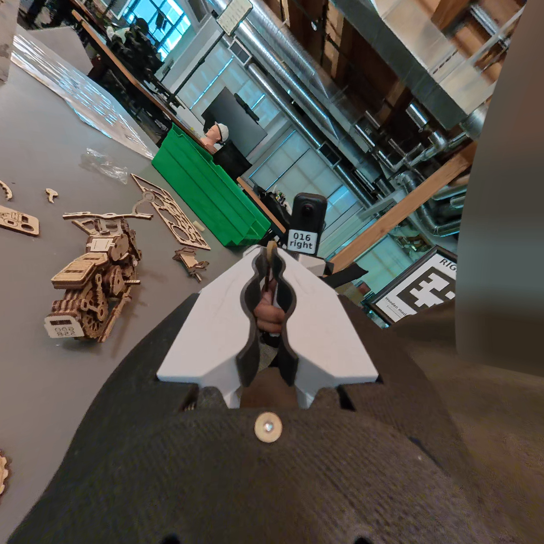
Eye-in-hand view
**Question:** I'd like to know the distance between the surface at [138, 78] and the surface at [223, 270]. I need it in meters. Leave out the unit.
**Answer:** 2.53

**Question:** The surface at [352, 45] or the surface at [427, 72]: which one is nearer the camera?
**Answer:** surface at [427, 72]

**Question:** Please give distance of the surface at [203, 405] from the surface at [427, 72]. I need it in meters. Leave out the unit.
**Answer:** 3.00

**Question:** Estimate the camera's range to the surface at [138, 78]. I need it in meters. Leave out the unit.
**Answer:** 1.99

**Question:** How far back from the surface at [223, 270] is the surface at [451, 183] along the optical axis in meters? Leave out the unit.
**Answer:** 2.21

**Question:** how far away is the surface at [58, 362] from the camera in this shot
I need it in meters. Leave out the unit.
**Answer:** 0.13

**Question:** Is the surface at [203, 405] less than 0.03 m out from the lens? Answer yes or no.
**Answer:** No.

